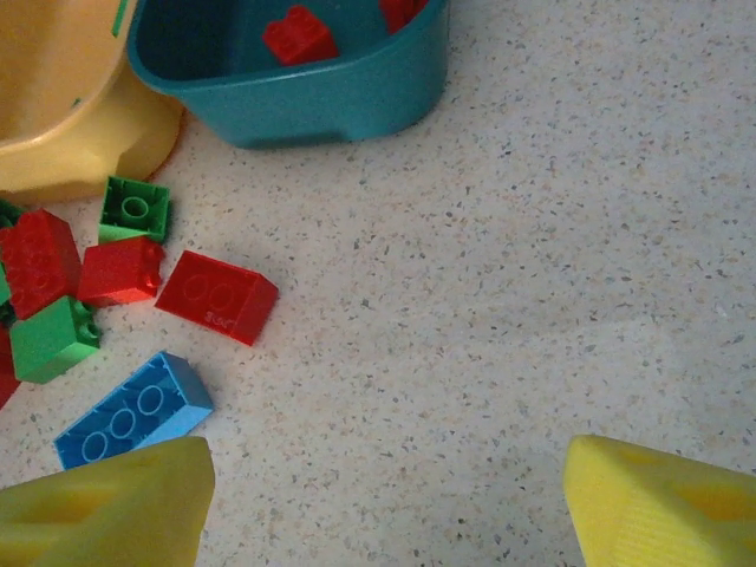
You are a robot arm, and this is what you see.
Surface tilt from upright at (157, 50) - 9 deg
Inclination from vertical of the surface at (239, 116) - 10 deg
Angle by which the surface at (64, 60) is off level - 2 deg
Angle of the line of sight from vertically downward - 26 deg
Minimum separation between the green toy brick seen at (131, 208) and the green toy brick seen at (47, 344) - 3.3 centimeters
